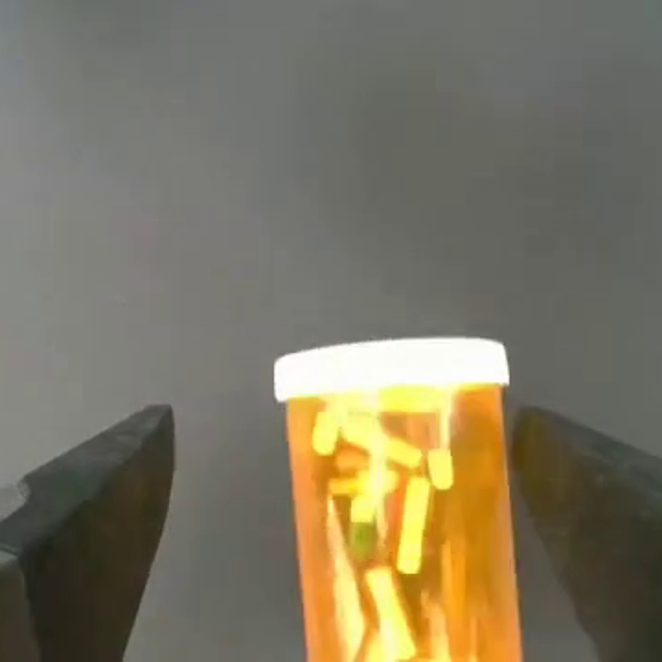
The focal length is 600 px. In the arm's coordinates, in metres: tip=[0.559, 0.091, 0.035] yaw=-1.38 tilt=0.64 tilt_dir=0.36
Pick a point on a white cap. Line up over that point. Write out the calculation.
White cap: pixel (418, 361)
Where the gripper would land: (349, 440)
Gap right in the picture ~ 0.012 m
Gap up in the picture ~ 0.012 m
Picture right, in the arm's axes = (cos(yaw), sin(yaw)) = (cos(-1.38), sin(-1.38)) = (0.190, -0.982)
Picture up, in the arm's axes = (-sin(yaw), cos(yaw)) = (0.982, 0.190)
Move = gap right * picture right + gap up * picture up = 0.012 * (0.190, -0.982) + 0.012 * (0.982, 0.190) = (0.014, -0.010) m
New position = tip + move = (0.559, 0.091) + (0.014, -0.010) = (0.573, 0.081) m
Length of the move = sqrt(0.014**2 + (-0.010)**2) = 0.017 m
Already lined up (within 0.02 m)? 0.017 < 0.02, so yes
